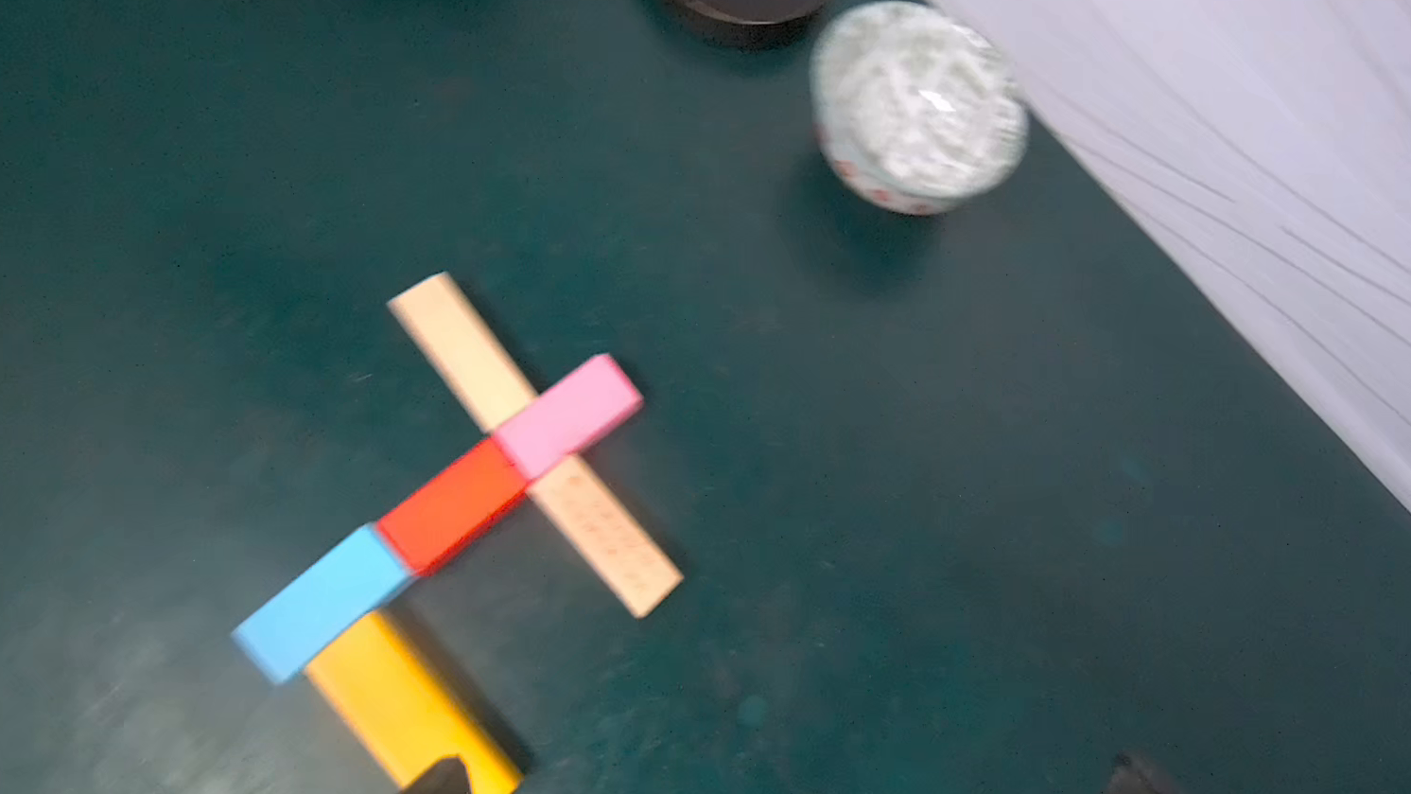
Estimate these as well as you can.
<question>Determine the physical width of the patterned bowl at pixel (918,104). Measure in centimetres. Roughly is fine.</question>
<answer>About 12 centimetres across.</answer>
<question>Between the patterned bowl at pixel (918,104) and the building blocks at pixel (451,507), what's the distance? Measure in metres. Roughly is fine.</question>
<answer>roughly 0.33 metres</answer>
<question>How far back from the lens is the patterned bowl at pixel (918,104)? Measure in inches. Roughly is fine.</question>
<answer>The camera is 15 inches from the patterned bowl at pixel (918,104).</answer>
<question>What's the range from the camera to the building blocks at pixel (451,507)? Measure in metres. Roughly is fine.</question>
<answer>Maybe 0.29 metres.</answer>
